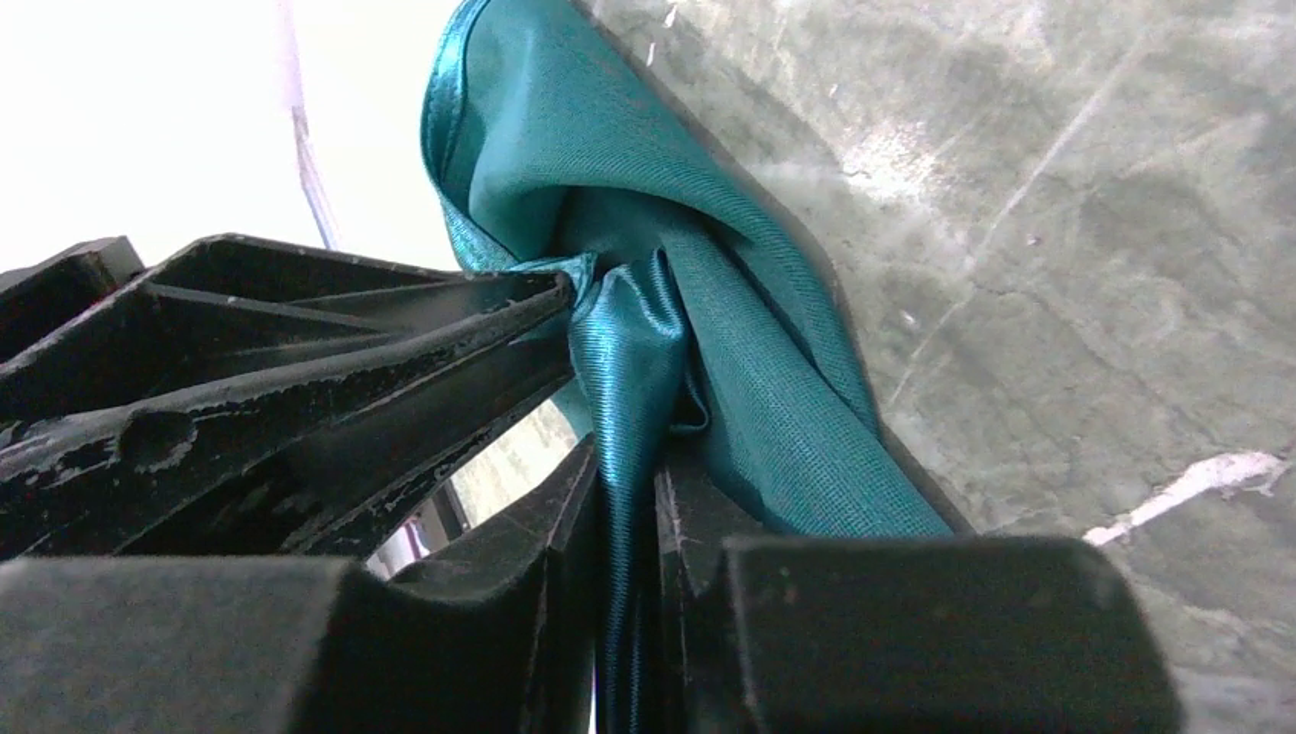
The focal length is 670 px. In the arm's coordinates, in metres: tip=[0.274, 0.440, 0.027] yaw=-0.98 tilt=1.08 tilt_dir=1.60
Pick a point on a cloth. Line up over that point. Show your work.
Cloth: at (712, 256)
Spot straight below the gripper: (634, 447)
Error right in the image ≈ 0.020 m
Error up in the image ≈ 0.047 m
Image right, in the arm's axes = (cos(yaw), sin(yaw)) = (cos(-0.98), sin(-0.98)) = (0.557, -0.830)
Image up, in the arm's axes = (-sin(yaw), cos(yaw)) = (0.830, 0.557)
Move = error right · image right + error up · image up = 0.020 · (0.557, -0.830) + 0.047 · (0.830, 0.557) = (0.050, 0.010) m
Goal = tip + move = (0.274, 0.440) + (0.050, 0.010) = (0.324, 0.450) m
Distance to move = √(0.050² + 0.010²) = 0.051 m
Lined up before the move (within 0.02 m)? 0.051 ≥ 0.02, so no
